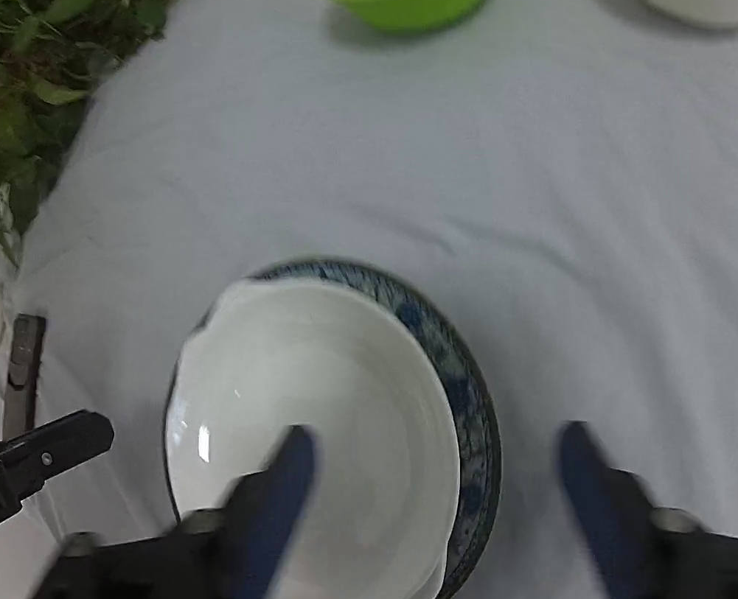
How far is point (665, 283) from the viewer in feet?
0.474

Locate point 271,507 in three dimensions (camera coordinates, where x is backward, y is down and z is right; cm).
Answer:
(-8.3, 4.1, -2.1)

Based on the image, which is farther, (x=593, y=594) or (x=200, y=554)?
(x=593, y=594)

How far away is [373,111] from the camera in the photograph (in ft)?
0.728

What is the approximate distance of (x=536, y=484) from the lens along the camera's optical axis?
0.146 meters

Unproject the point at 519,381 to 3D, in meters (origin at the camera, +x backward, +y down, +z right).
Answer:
(-0.159, 0.031, 0.055)

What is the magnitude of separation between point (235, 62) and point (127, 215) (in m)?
0.135

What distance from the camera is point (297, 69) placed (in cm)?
25.8

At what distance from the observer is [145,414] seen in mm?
233

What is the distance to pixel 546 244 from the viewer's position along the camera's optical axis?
6.62 inches

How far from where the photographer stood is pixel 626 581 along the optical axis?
0.188 feet

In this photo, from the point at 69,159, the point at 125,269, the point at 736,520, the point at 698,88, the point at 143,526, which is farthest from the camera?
the point at 69,159

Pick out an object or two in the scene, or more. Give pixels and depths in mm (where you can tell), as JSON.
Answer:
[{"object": "blue-patterned plate", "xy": [470, 390]}, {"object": "grey tablecloth", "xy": [581, 169], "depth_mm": 169}]

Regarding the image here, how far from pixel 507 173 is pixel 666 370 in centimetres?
10.5

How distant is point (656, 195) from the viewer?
15.3 cm

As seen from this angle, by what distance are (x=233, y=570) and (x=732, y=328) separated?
6.91 inches

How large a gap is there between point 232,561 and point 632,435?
13.7 cm

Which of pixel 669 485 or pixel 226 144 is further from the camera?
pixel 226 144
